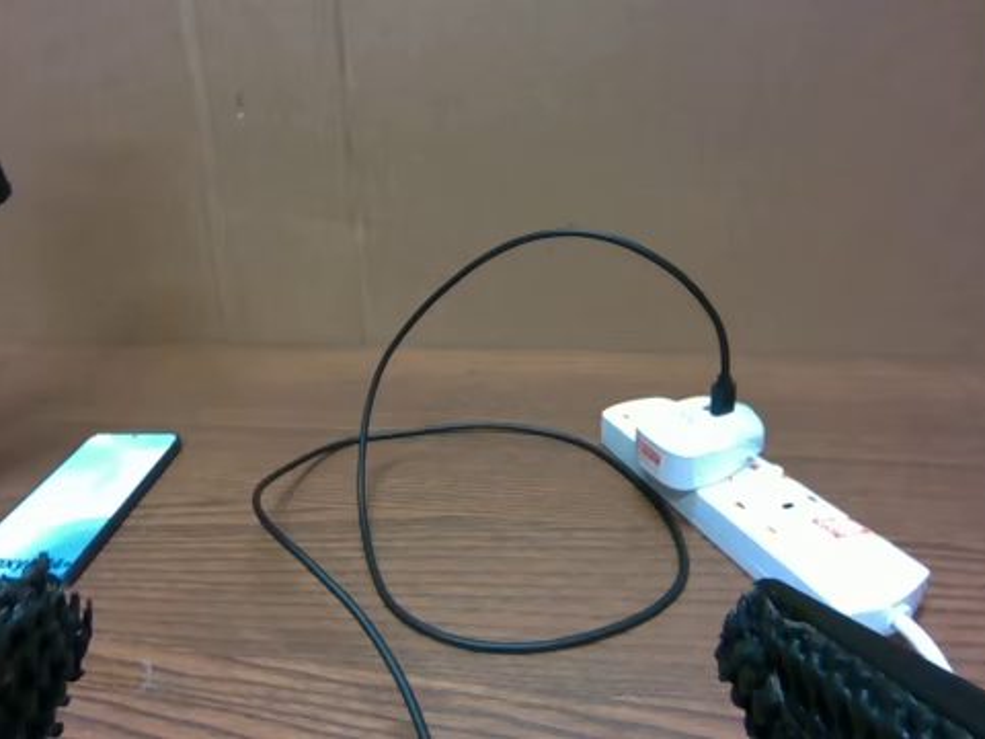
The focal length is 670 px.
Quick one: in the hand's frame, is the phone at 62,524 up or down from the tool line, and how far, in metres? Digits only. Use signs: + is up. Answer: -0.189
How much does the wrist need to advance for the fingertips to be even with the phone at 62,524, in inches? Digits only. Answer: 10.2
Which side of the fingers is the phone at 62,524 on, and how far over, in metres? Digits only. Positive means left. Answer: +0.223
